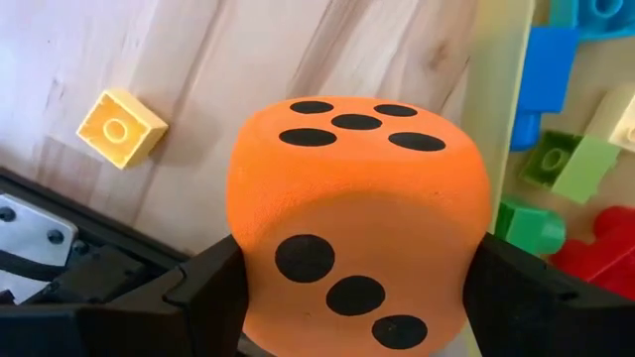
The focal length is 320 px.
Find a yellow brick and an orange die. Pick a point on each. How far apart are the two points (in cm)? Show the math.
Yellow brick: at (122, 126), depth ≈ 18.0 cm
Orange die: at (358, 218), depth ≈ 8.0 cm
Difference in the image plane ≈ 12.8 cm
Depth difference = 18.0 − 8.0 = 10.0 cm
Straight-line distance = √(difference in the image plane² + depth difference²) = √(12.8² + 10.0²) = 16.2 cm
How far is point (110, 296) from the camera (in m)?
0.158
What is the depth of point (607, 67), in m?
0.177
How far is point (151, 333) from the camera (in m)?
0.052
